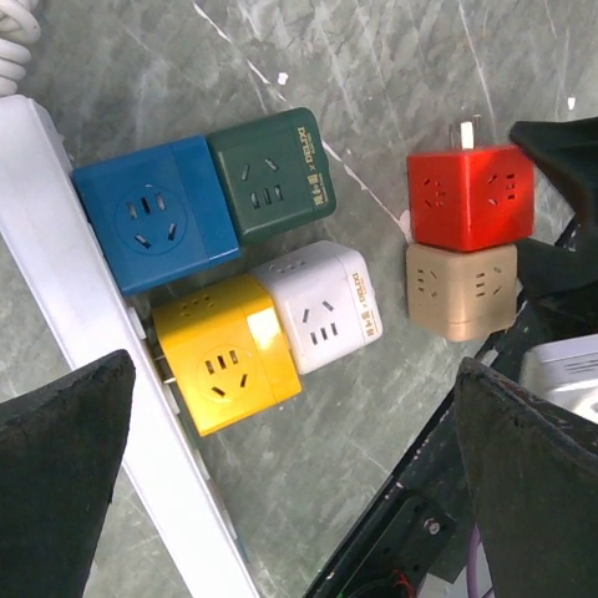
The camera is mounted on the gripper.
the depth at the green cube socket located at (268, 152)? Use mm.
261 millimetres
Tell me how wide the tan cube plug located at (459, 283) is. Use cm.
7.1 centimetres
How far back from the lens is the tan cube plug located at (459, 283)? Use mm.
340 millimetres
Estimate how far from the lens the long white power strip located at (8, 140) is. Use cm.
19.5 centimetres
